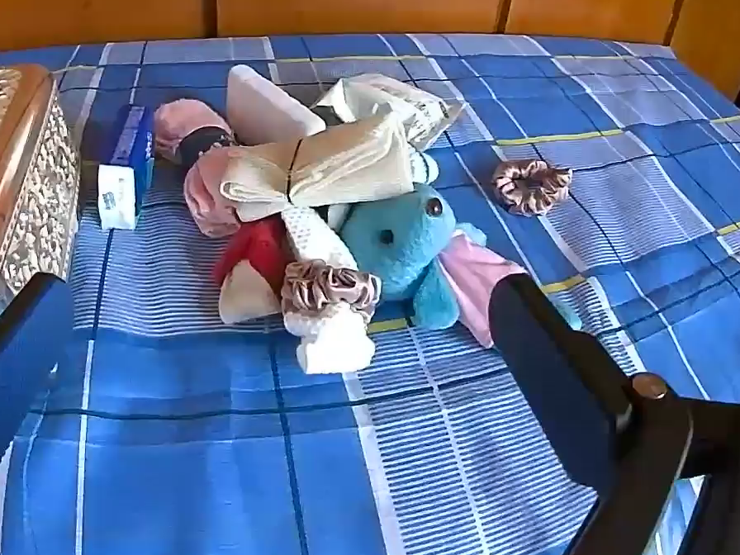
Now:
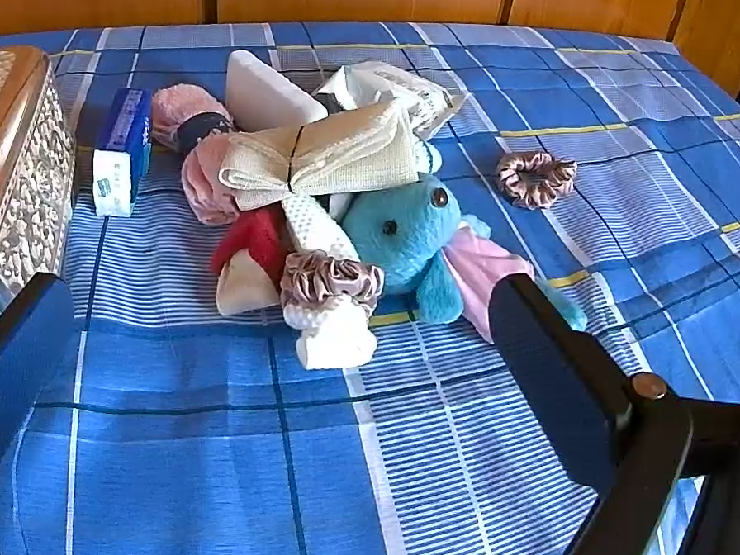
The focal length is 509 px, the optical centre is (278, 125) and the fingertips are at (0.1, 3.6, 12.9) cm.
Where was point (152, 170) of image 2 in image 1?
[155, 184]
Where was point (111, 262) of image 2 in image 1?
[117, 274]
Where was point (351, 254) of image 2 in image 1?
[349, 263]
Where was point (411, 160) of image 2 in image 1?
[407, 171]
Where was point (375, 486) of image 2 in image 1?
[374, 487]
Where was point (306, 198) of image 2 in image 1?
[305, 209]
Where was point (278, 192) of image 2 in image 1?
[278, 204]
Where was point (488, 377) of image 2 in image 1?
[484, 380]
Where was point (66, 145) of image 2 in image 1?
[71, 160]
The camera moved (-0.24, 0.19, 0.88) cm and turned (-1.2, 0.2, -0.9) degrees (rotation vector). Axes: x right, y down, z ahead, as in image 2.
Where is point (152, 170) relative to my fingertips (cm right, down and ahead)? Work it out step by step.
Match in image 1: (155, 184)
Lens distortion: small
Without the rotation = (155, 184) rotated by (1.2, -0.2, 0.9) degrees = (153, 171)
Shift in x = 153 − 152 = 1 px, too small to triangulate
Depth ≈ 35.2 cm
Right of the camera ≈ -9.0 cm
Down from the camera ≈ 3.2 cm
Offset = (right, down, depth) − fingertips = (-9.0, 3.2, 35.2) − (0.1, 3.6, 12.9) = (-9.1, -0.4, 22.3) cm
Between the fingers? no
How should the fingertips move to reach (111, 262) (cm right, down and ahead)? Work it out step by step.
Match in image 1: (117, 274)
Lens distortion: small
Without the rotation = (117, 274) rotated by (1.2, -0.2, 0.9) degrees = (114, 260)
Shift in x = 114 − 111 = 3 px, too small to triangulate
Depth ≈ 27.8 cm
Right of the camera ≈ -9.7 cm
Down from the camera ≈ 8.0 cm
Offset = (right, down, depth) − fingertips = (-9.7, 8.0, 27.8) − (0.1, 3.6, 12.9) = (-9.8, 4.4, 14.9) cm
Between the fingers? no
